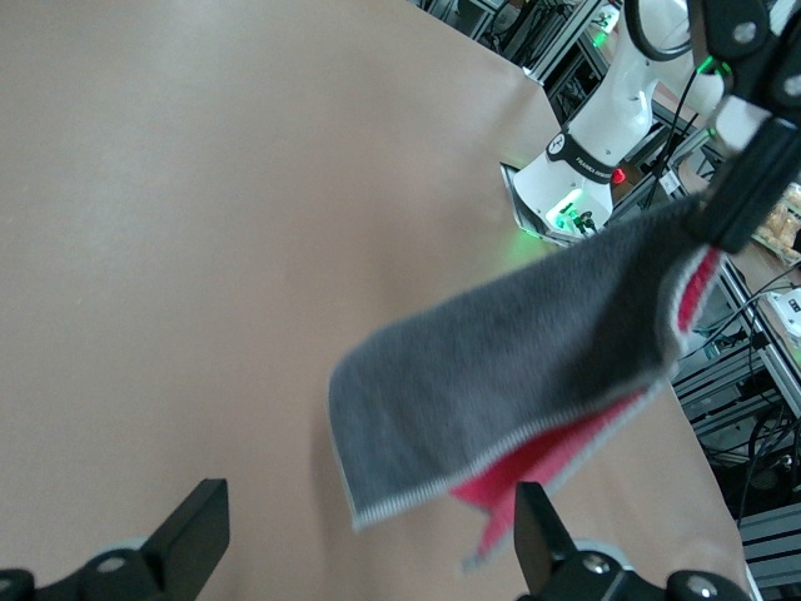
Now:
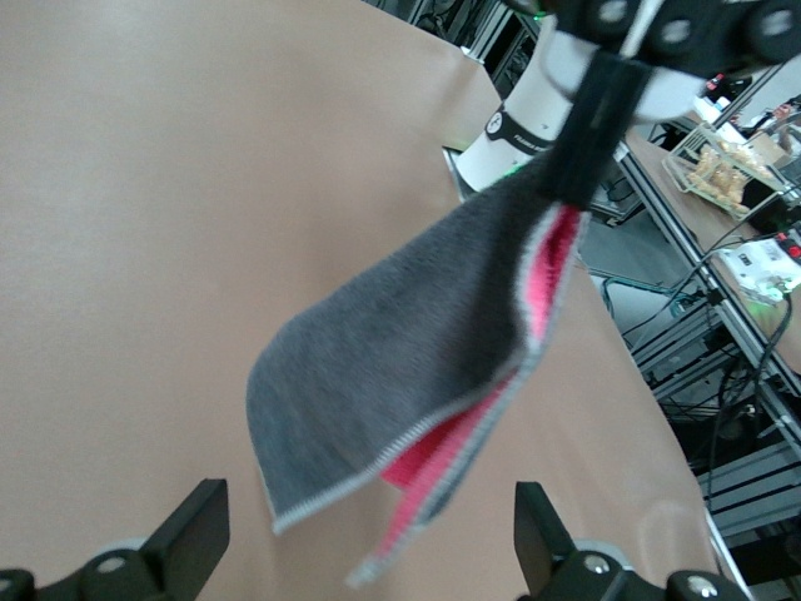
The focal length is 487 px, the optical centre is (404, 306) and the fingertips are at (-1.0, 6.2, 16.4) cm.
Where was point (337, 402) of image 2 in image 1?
[438, 406]
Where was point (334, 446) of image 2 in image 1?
[426, 448]
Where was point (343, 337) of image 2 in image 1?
[454, 346]
